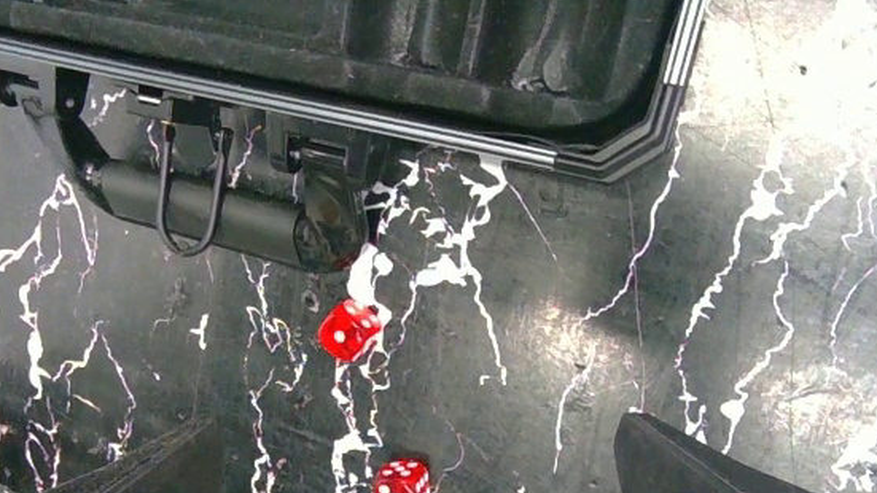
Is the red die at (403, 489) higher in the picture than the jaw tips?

no

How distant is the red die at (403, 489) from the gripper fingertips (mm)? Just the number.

123

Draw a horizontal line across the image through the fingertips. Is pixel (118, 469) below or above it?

below

